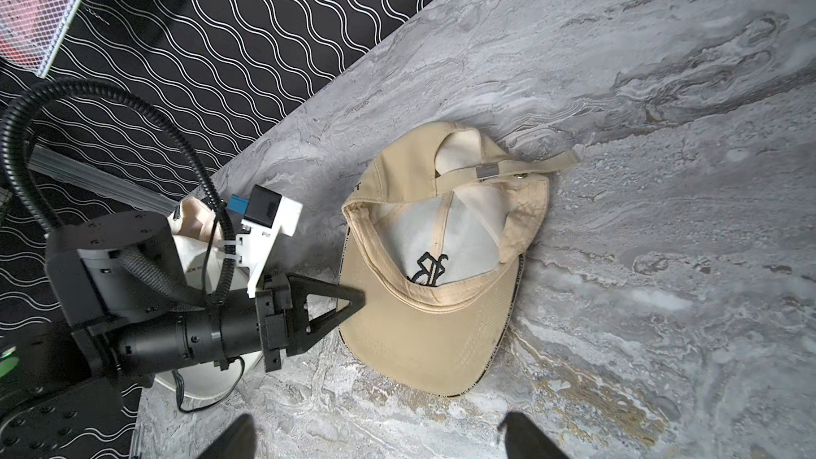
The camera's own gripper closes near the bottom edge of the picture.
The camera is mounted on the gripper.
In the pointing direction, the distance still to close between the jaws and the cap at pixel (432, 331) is 18.8cm.
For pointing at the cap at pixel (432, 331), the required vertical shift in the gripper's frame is down.
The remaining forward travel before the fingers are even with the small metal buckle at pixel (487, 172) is 23.7cm.
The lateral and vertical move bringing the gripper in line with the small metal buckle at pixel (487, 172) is 9.9cm right and 2.8cm up.
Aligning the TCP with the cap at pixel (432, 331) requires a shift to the right.
